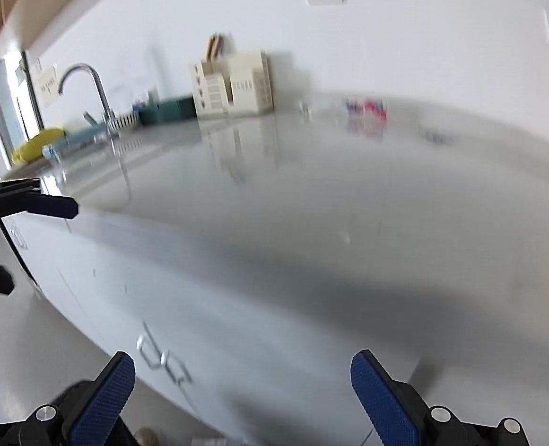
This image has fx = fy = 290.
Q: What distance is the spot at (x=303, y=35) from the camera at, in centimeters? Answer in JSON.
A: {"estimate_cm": 61.7}
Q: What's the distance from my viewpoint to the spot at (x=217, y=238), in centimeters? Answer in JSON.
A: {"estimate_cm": 20.8}
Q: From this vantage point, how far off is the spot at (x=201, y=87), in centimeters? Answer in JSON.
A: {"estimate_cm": 72.1}
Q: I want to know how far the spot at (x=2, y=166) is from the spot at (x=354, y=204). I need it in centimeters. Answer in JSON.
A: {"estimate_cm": 353.5}
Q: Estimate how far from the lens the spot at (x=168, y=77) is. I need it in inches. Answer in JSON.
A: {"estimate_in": 33.6}
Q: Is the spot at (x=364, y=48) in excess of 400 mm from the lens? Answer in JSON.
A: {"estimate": true}
